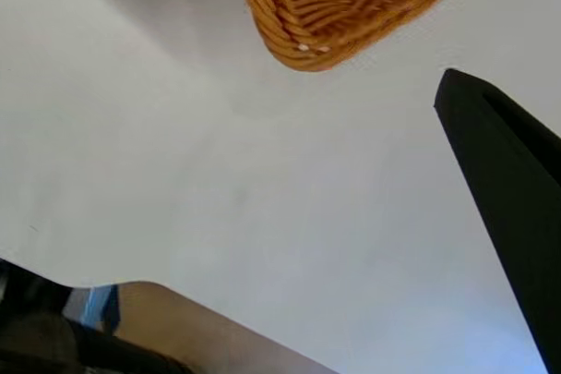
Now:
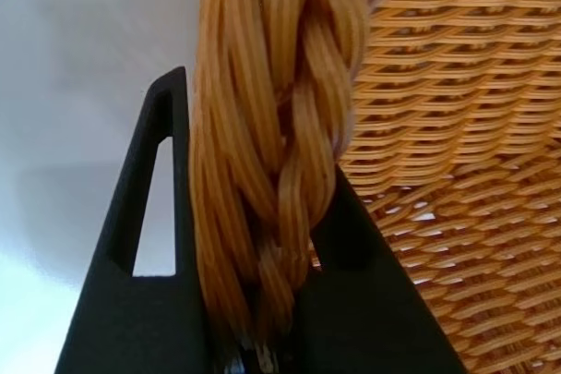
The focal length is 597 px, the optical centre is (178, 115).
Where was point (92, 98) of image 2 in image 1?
out of view
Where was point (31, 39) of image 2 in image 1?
out of view
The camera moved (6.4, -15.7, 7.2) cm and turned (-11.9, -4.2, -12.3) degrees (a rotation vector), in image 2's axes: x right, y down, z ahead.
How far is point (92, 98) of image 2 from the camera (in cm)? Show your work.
Match in image 1: out of view, so can't triangulate
Depth ≈ 16.8 cm
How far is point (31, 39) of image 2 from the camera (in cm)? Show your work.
Match in image 1: out of view, so can't triangulate
Depth ≈ 15.1 cm
